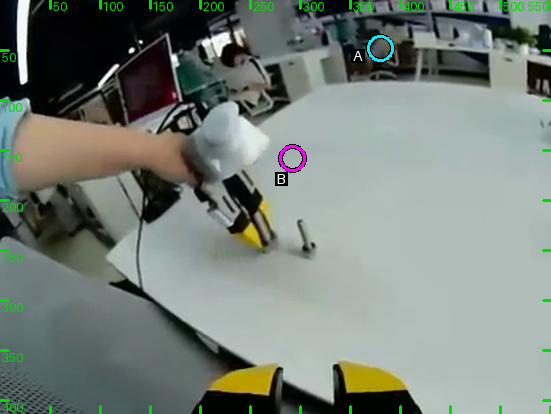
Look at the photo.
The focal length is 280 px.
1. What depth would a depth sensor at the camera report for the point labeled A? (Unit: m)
approximately 3.88 m
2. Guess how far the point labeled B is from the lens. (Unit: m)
approximately 0.65 m
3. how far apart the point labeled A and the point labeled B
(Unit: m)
approximately 4.46 m
